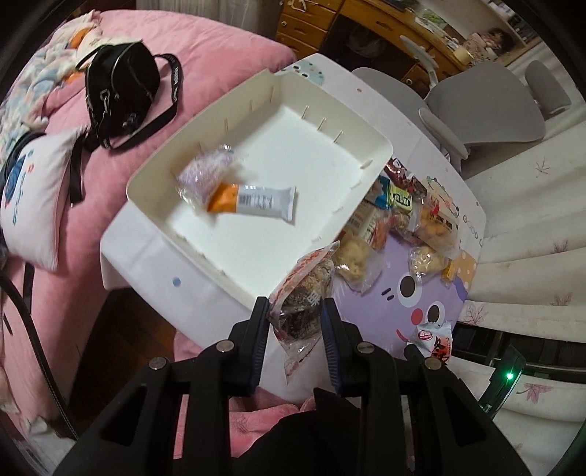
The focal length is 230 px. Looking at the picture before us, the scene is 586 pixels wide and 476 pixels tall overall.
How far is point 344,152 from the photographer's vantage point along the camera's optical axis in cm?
38.5

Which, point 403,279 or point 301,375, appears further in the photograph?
point 403,279

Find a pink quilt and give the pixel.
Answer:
(227, 48)

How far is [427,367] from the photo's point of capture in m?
0.064

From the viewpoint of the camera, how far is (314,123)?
37.2 centimetres

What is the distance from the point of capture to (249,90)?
29.5 centimetres

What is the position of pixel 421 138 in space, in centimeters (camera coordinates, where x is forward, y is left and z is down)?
(45.1, -32.4, -27.7)

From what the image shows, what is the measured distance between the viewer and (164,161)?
25.6 cm

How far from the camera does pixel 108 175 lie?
0.398 m

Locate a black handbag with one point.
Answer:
[121, 91]

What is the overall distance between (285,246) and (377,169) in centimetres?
18.3

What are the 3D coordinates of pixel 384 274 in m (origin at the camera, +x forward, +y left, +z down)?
(0.374, -0.163, 0.046)

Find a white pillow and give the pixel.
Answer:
(33,193)

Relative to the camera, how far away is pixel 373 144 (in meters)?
0.333

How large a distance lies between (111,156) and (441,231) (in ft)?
2.497

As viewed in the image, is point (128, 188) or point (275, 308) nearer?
point (275, 308)

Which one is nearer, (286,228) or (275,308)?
(275,308)

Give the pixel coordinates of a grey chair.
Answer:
(487,106)

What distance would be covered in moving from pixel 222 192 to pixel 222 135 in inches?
4.44

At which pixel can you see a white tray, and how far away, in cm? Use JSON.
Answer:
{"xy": [329, 154], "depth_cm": 37.9}

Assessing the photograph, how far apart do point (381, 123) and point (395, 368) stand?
20.18 inches

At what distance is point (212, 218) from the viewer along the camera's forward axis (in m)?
0.321
